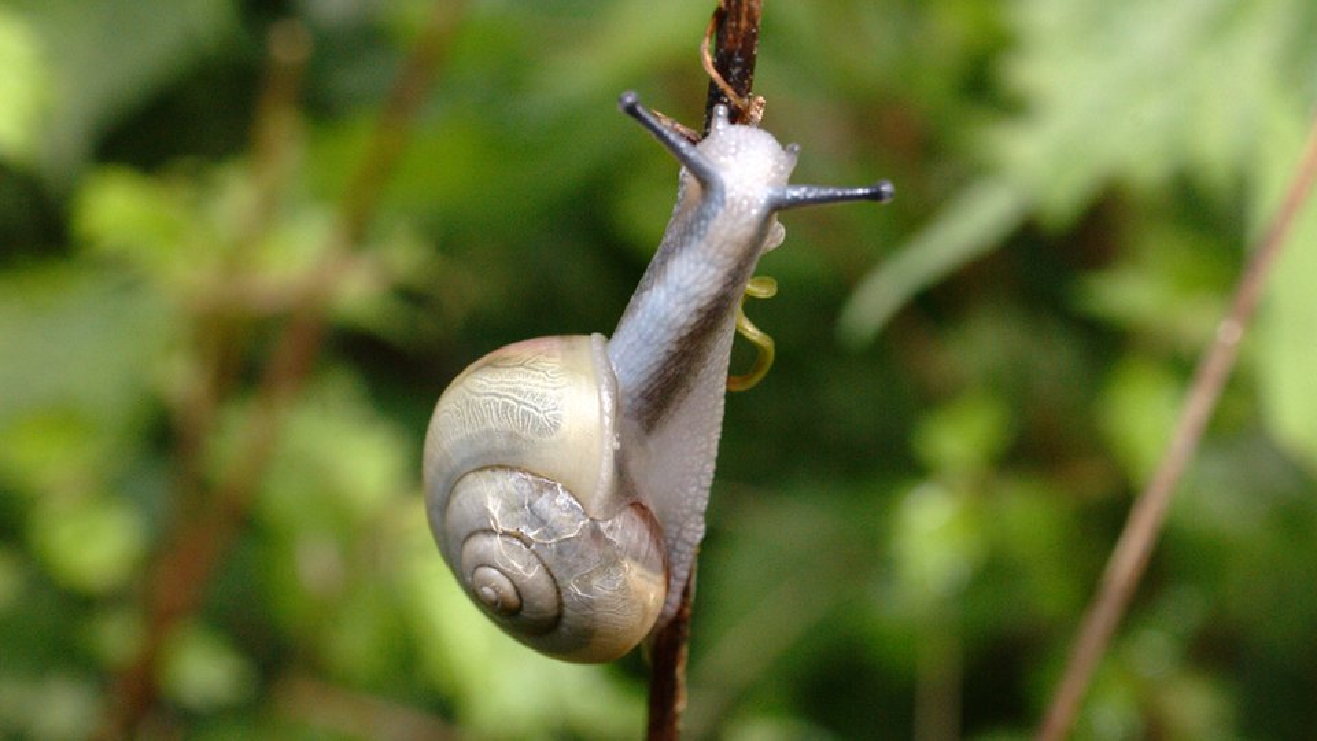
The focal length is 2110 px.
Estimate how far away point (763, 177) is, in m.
0.129
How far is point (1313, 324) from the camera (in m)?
0.168
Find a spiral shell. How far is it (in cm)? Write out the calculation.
Position in the image: (543, 500)
Endpoints: (497, 351), (593, 659)
Span in pixels = sqrt((593 - 497)**2 + (659 - 351)**2) = 323 px
Real span ~ 1.9 cm
Distance = focal length * real span / span in pixels = 2110 * 1.9 / 323 = 12.4 cm
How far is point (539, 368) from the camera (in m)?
0.128
